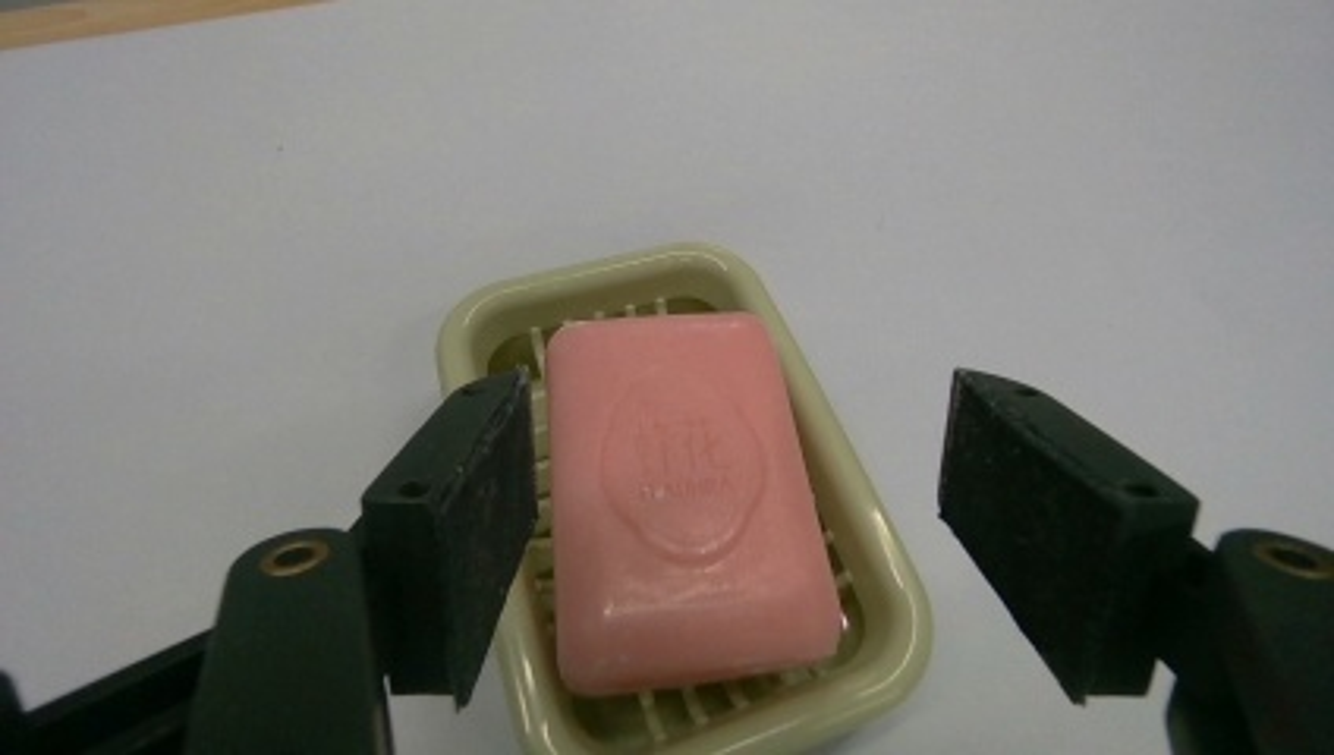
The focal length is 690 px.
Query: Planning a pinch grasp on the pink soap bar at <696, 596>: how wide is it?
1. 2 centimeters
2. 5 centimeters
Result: 2
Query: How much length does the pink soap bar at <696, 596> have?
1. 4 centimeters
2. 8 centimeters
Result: 2
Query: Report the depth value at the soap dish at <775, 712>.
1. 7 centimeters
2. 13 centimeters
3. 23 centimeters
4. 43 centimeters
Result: 2
